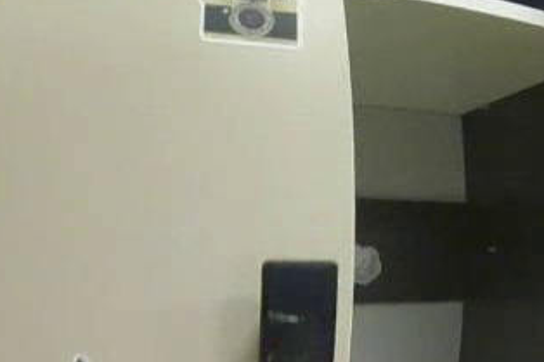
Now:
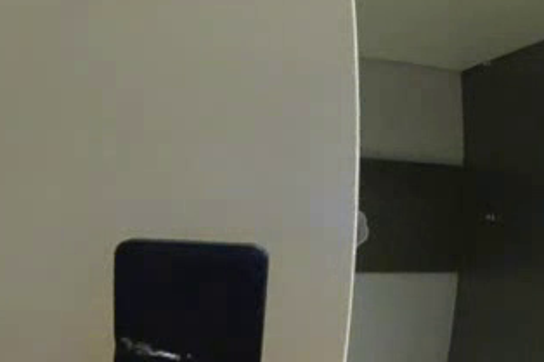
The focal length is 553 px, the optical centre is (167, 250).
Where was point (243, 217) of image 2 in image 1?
[297, 250]
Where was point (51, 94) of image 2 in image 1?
[177, 173]
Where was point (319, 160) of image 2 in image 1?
[342, 215]
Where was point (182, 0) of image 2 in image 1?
[257, 113]
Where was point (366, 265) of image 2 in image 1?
[376, 299]
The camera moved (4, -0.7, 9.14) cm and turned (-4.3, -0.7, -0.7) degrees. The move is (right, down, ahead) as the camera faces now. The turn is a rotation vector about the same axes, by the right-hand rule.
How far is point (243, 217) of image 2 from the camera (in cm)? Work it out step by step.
Same point in image 1: (297, 250)
Lens distortion: small
Corrected for the turn = (297, 250) rotated by (4.3, 0.7, 0.7) degrees = (305, 210)
Parallax in x = 305 - 243 = 62 px
Pixels from centre = 305 - 167 = 138 px
Depth = (focal length × move right - pixels from centre × move ahead) / parallax = (553 × 4 - 138 × 9.14) / 62 = (2212 - 1261.32) / 62 = 950.68 / 62 = 15.3 cm
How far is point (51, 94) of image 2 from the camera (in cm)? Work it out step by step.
Same point in image 1: (177, 173)
Lens distortion: too large to triangulate
Estimated depth ≈ 14.5 cm
